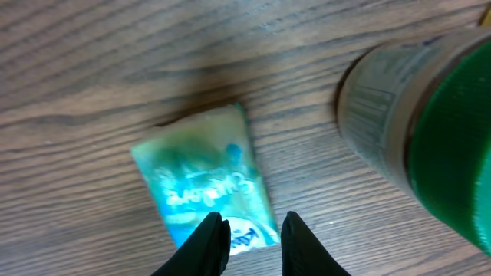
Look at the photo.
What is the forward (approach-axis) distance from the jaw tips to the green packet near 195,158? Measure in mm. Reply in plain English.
The along-axis distance from the fingertips to the green packet near 195,158 works out to 27 mm.
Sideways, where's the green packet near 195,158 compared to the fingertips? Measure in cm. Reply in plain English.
For the fingers to line up with the green packet near 195,158, the hand should shift 2.2 cm left.
